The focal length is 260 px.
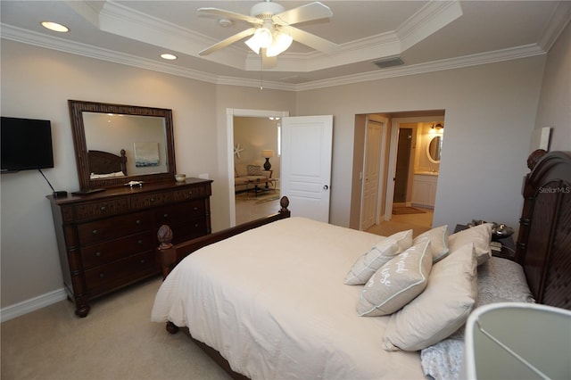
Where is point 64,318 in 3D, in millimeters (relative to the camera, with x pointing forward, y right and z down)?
(2395, -2033, 1187)

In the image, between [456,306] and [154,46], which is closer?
[456,306]

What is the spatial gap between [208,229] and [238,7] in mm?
2528

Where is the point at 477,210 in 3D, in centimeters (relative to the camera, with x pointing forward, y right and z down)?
(312, 231, 24)

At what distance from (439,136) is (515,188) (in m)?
4.25

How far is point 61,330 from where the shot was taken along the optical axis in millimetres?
2244

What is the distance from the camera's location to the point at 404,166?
670cm

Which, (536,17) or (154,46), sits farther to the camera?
(154,46)

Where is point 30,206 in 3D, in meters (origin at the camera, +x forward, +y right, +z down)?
(2.42, -2.37, 0.15)

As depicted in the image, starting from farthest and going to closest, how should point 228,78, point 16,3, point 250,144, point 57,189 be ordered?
point 250,144 > point 228,78 > point 57,189 > point 16,3

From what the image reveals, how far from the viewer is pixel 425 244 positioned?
1432mm

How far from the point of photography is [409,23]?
8.38 ft

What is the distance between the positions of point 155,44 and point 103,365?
2.85 m

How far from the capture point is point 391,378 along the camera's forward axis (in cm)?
102

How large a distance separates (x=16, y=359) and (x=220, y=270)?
176 centimetres

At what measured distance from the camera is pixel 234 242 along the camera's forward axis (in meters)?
2.17

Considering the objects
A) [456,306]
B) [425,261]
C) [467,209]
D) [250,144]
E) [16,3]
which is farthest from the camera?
[250,144]

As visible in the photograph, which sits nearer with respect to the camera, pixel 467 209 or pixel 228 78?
pixel 467 209

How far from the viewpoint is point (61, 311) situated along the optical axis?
2.50 metres

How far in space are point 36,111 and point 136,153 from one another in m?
0.94

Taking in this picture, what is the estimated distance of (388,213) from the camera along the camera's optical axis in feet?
18.3

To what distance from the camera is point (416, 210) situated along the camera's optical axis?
6.43 meters

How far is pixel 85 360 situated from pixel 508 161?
4.38 m
